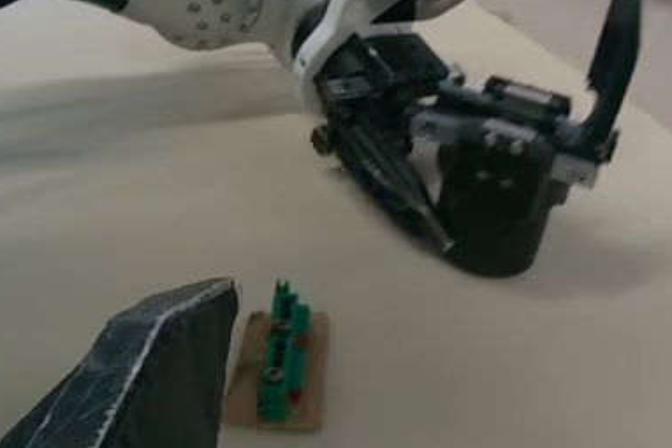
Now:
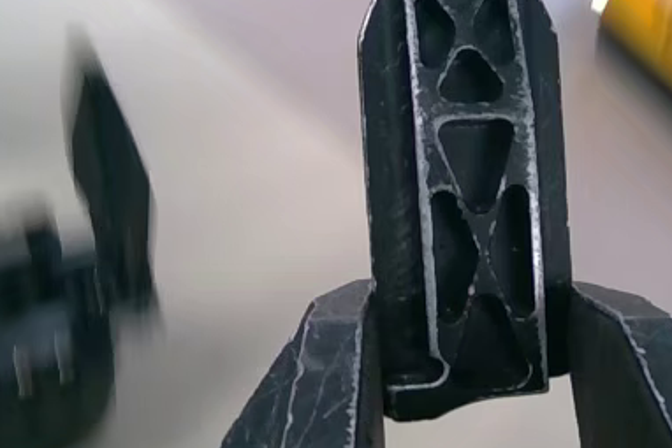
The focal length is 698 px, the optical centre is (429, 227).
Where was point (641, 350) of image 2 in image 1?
on the gripper
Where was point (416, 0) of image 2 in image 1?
moved
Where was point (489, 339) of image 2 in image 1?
moved
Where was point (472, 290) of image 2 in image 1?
moved
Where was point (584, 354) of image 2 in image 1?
on the gripper
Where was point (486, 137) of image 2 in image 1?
moved
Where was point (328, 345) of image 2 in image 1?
on the gripper
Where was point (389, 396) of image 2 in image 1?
on the gripper
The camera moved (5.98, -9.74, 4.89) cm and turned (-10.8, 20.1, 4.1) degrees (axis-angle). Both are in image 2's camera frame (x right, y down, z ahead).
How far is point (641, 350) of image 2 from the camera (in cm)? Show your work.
Same point in image 1: it moves with the camera, so can't triangulate
Depth ≈ 7.3 cm
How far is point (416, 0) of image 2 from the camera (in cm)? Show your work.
Same point in image 1: it moved, so can't triangulate
Depth ≈ 9.1 cm
